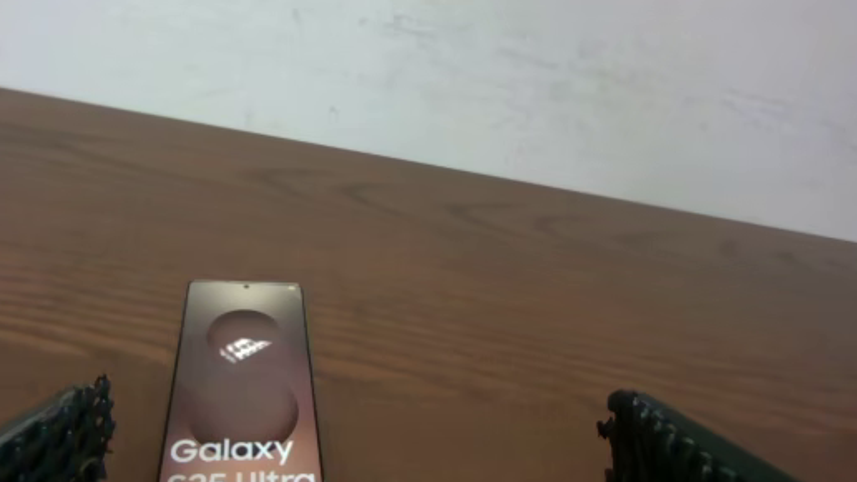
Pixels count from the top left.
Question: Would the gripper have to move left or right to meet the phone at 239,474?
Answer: left

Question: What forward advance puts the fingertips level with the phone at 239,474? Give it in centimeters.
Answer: 10.2 cm

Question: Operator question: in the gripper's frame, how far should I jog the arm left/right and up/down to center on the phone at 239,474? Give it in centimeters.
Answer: 6.0 cm left, 13.9 cm down

